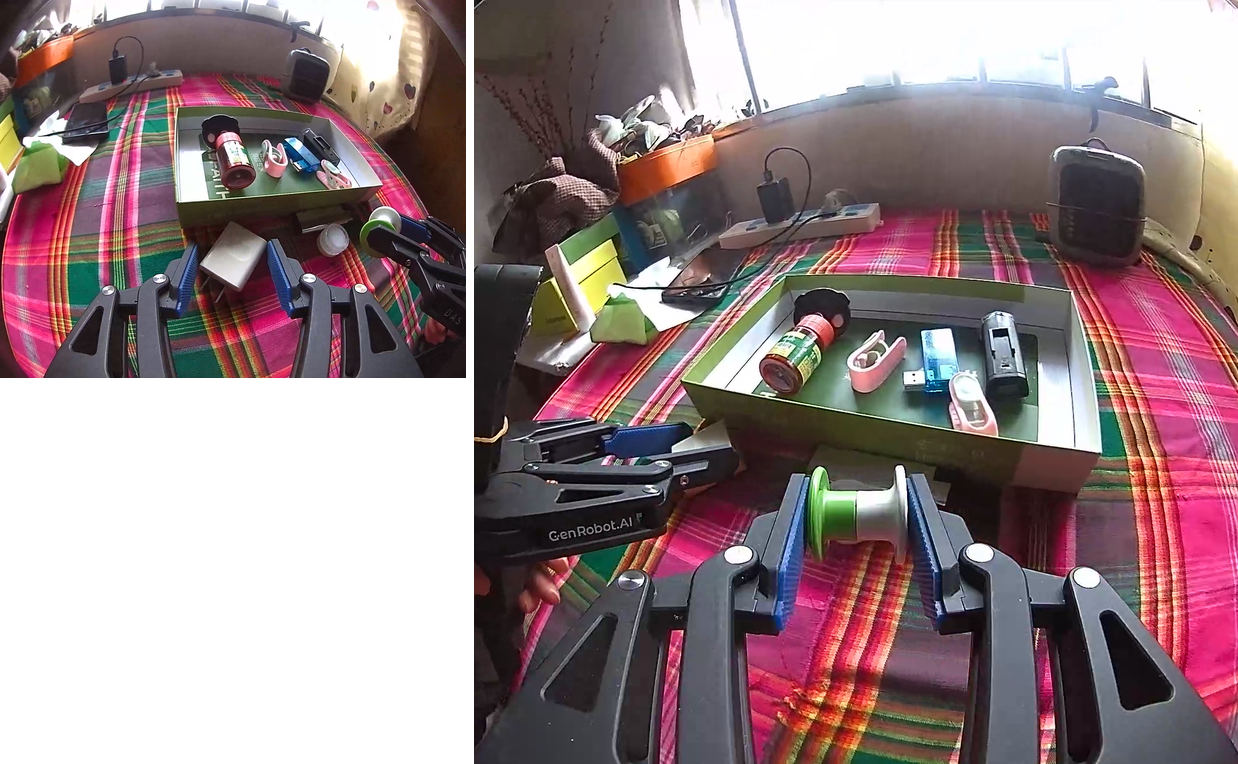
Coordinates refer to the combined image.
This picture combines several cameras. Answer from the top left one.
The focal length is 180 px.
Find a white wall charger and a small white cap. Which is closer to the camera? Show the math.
White wall charger: at (234, 263), depth ≈ 11.0 cm
Small white cap: at (333, 240), depth ≈ 13.3 cm
Comparison: 11.0 < 13.3
Closer to the camera: white wall charger
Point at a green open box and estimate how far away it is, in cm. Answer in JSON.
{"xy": [186, 203], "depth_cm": 11.3}
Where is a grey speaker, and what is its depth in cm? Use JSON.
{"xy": [307, 75], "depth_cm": 32.7}
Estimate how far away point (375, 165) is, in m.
0.269
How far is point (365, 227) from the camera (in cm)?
10.7
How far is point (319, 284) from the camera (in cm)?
7.1
